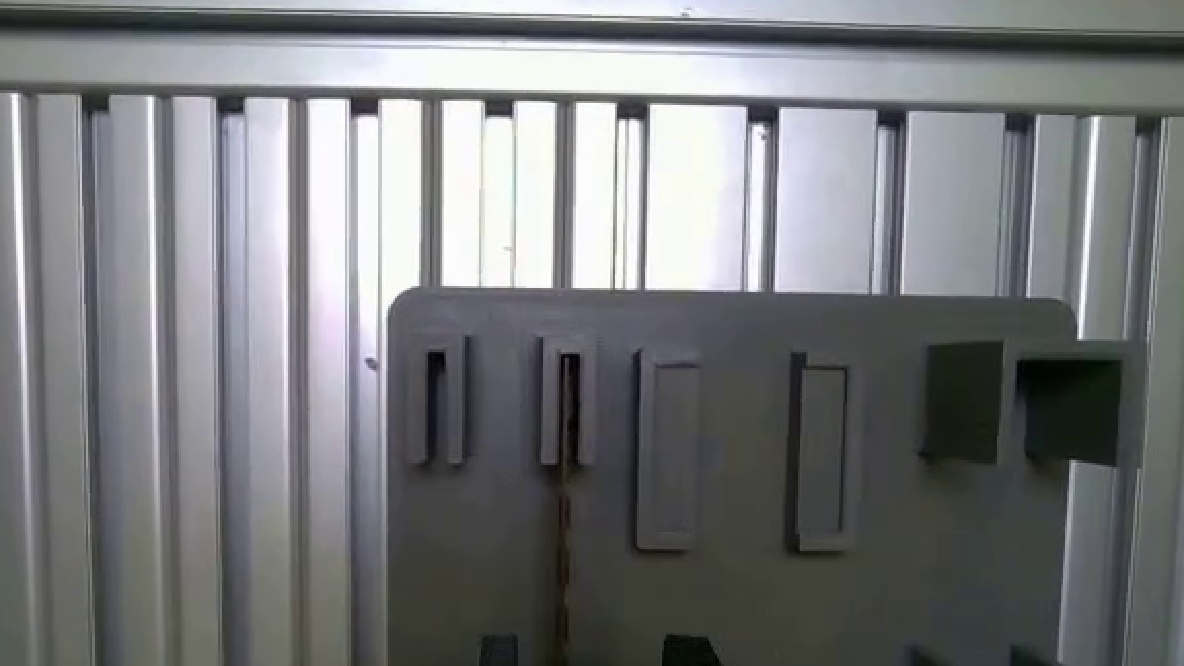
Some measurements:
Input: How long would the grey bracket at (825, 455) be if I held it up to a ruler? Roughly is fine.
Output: About 0.06 m.
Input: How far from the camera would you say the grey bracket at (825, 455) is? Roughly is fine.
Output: About 0.24 m.
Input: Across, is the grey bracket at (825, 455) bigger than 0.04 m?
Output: No.
